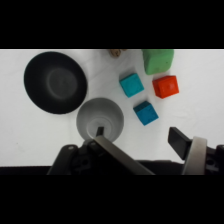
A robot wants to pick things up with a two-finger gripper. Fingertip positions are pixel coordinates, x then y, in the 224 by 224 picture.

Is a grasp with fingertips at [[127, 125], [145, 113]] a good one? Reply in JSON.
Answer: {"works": false, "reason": "finger_hits_object"}

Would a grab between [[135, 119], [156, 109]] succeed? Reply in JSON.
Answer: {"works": true}

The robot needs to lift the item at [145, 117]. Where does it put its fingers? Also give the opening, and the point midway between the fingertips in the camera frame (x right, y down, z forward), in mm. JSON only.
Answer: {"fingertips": [[134, 118], [154, 106]], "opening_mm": 80, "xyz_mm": [113, -3, 427]}

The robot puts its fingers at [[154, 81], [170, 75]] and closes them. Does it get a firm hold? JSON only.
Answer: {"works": false, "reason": "too_narrow"}

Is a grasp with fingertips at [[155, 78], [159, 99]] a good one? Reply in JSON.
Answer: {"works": true}

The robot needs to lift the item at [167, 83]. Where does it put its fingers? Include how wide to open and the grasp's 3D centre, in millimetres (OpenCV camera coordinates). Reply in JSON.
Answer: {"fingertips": [[162, 73], [166, 99]], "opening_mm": 89, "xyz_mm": [174, -91, 405]}

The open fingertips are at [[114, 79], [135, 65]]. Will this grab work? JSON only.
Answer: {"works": false, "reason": "slips"}

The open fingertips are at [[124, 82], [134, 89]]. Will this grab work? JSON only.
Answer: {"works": false, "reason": "too_narrow"}

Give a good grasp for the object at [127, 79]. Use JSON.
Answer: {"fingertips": [[119, 90], [141, 79]]}

